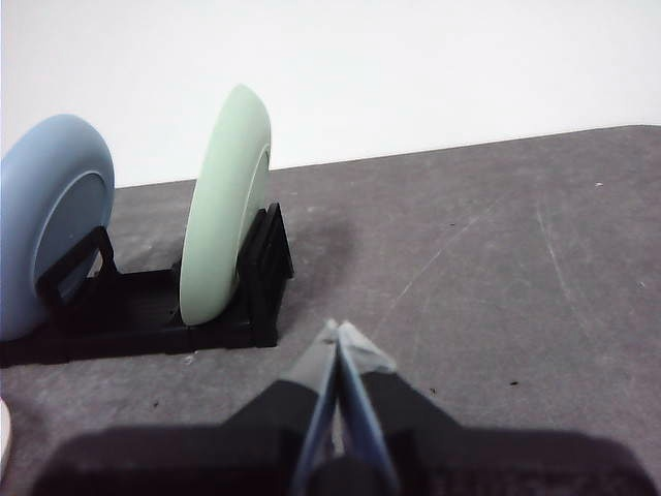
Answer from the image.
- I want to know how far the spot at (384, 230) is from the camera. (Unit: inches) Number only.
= 21
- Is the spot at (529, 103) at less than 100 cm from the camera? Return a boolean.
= True
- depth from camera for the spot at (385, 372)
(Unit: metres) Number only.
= 0.10
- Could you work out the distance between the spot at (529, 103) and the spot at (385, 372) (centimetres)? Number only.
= 74
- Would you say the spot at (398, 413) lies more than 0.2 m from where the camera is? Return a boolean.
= False
